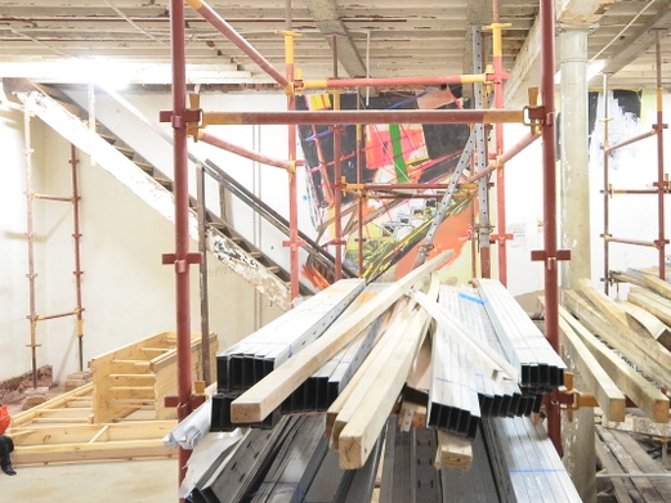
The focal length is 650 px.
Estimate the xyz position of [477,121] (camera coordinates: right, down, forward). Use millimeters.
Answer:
(598, -540, 2612)

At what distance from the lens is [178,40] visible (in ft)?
8.84

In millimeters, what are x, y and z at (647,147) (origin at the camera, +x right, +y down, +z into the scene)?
(4769, -1583, 9254)

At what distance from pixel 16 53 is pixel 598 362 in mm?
7596

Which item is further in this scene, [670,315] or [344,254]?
[344,254]

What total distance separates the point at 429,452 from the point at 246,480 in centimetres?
81

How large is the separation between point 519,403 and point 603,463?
13.7 ft

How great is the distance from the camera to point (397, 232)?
9723 millimetres

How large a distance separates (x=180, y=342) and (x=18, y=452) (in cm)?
495

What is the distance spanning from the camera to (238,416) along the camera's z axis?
69.1 inches

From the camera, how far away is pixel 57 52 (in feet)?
26.4

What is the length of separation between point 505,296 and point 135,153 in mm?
7193

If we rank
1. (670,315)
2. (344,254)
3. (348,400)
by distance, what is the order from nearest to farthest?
1. (348,400)
2. (670,315)
3. (344,254)

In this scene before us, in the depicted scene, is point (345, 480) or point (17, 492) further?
point (17, 492)

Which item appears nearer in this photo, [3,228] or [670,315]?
[670,315]

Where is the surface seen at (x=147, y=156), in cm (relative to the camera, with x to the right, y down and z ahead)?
(-269, -146, 1019)

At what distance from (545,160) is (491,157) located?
10.5ft

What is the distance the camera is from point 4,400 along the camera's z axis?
31.2 ft

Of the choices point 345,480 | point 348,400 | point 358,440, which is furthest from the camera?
point 345,480

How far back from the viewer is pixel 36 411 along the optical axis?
7910mm

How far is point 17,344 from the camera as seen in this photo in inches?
389

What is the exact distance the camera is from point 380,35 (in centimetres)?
682

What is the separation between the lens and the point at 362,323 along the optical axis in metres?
2.83
